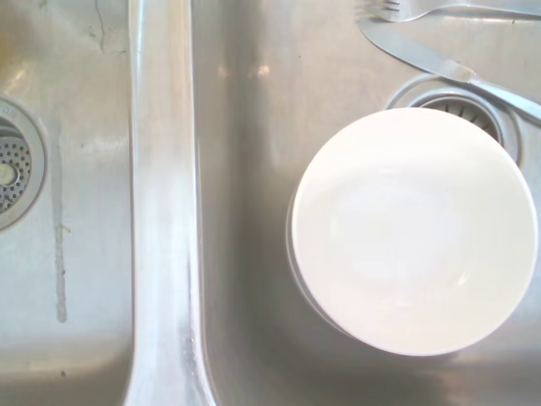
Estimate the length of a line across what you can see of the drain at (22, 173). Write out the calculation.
Actual size ≈ 9.3 cm
Edges: (22, 110), (22, 215)
Size in the image = 215 − 110 = 105 px
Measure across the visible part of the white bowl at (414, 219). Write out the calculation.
Actual size ≈ 15.9 cm
Edges: (414, 108), (414, 354)
Size in the image = 354 − 108 = 246 px
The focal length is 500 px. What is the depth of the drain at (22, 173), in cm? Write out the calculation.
Depth = focal length × actual size / size in the image = 500 × 9.3 / 105 = 44.3 cm
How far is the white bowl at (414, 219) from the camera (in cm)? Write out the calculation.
Depth = focal length × actual size / size in the image = 500 × 15.9 / 246 = 32.3 cm
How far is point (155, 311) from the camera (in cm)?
23.4
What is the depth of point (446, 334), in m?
0.330
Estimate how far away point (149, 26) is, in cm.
24.0
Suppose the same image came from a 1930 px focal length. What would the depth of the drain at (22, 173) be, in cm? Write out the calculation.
Depth = focal length × actual size / size in the image = 1930 × 9.3 / 105 = 170.9 cm
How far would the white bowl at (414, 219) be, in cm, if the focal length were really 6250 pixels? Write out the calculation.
Depth = focal length × actual size / size in the image = 6250 × 15.9 / 246 = 404.0 cm
